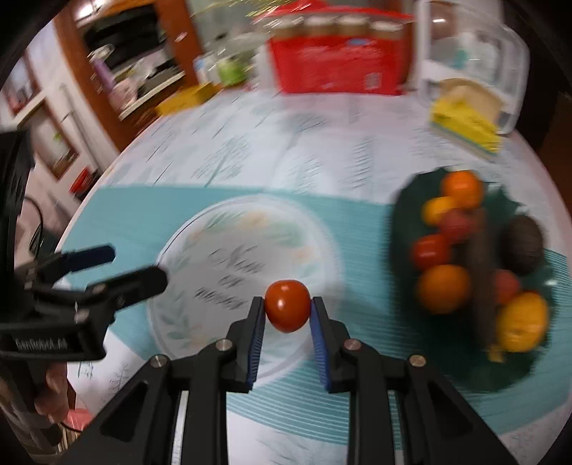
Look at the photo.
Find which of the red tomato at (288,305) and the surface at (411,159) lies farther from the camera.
The surface at (411,159)

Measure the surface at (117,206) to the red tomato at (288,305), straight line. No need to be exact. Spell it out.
Three hundred ninety-three millimetres

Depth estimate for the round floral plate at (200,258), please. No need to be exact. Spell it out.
Two hundred nineteen millimetres

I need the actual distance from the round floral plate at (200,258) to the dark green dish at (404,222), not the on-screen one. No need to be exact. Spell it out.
Two hundred six millimetres

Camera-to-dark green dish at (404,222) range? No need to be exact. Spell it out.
One hundred eighty millimetres

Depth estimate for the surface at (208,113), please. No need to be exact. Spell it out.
Four hundred forty-seven millimetres

